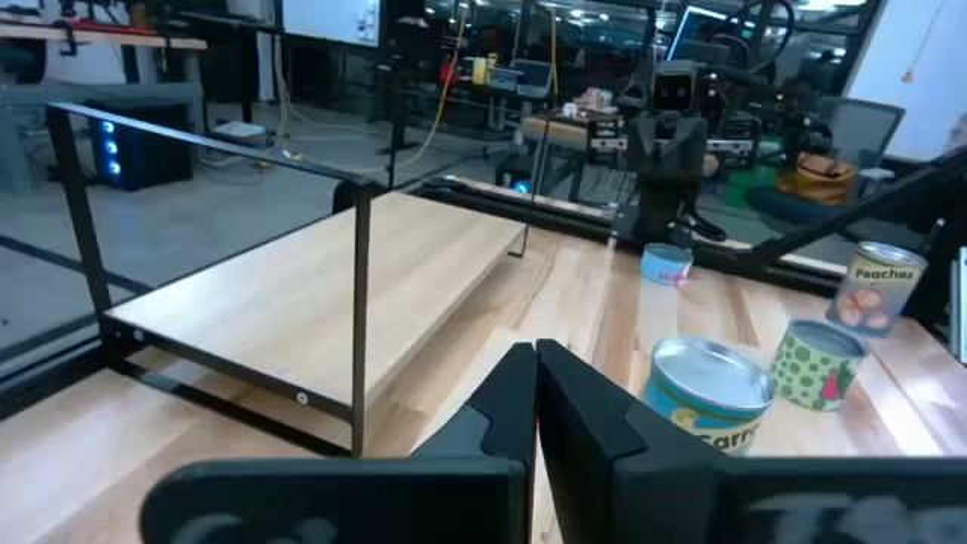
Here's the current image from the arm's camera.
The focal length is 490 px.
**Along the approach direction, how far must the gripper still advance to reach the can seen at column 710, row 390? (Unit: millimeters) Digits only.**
131

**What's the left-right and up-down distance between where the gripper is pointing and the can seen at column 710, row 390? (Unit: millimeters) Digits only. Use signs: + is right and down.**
(110, 92)

